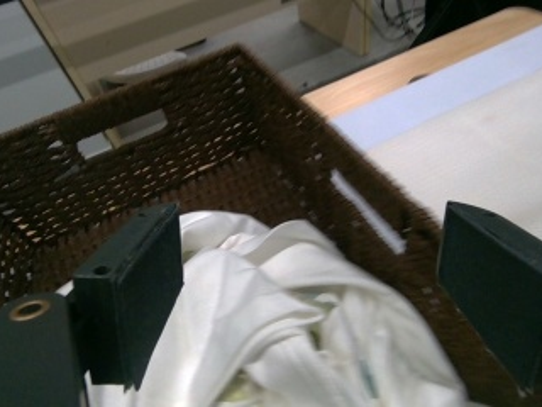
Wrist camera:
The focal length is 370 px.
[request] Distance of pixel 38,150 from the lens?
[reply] It's about 0.305 m away.
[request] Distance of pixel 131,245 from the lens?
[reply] It's about 0.076 m away.
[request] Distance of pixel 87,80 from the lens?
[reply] It's about 1.223 m away.
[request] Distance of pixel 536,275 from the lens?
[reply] It's about 0.068 m away.
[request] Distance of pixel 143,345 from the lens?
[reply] It's about 0.075 m away.
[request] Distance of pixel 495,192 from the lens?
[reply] It's about 0.316 m away.
